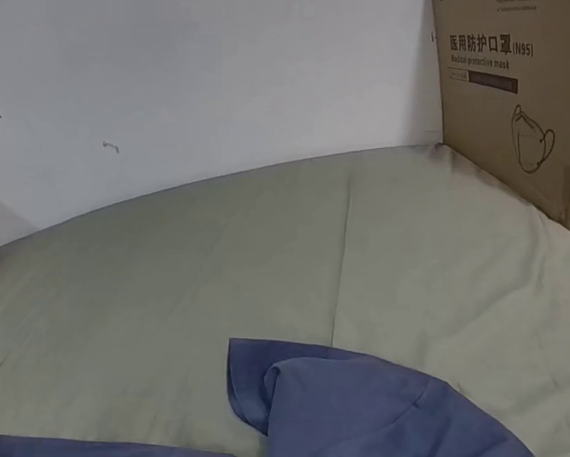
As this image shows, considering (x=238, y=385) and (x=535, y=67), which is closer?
(x=238, y=385)

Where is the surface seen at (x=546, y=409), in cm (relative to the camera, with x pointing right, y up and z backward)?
(22.9, -14.1, -26.3)

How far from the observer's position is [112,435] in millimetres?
318

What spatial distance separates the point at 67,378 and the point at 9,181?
3.069ft

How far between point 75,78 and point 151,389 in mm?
951

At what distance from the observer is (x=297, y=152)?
109.3cm

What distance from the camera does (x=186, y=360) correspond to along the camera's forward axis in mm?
405

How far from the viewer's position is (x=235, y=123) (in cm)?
105.3

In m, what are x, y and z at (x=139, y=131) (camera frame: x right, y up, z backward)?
(-0.397, 0.283, -1.042)

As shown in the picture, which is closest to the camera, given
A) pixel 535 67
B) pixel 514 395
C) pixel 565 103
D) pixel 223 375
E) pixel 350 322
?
pixel 514 395

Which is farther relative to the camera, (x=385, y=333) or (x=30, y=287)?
(x=30, y=287)

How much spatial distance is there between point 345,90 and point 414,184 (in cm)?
39.4

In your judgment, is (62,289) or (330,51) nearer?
(62,289)

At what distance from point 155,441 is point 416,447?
0.756 ft

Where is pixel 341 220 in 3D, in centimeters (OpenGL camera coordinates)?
(9.6, 1.6, -66.5)

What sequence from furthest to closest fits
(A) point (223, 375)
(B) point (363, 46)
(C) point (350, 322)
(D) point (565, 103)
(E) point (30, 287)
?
(B) point (363, 46) → (E) point (30, 287) → (D) point (565, 103) → (C) point (350, 322) → (A) point (223, 375)

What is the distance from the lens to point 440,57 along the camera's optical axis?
98.3 centimetres

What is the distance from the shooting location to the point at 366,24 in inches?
38.11

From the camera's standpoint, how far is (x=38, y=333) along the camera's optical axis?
0.524 meters

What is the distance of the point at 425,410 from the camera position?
27.7 centimetres

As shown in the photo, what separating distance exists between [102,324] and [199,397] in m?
0.238

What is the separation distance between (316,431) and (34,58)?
118.2 centimetres

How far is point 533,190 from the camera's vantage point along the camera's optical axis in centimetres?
65.0
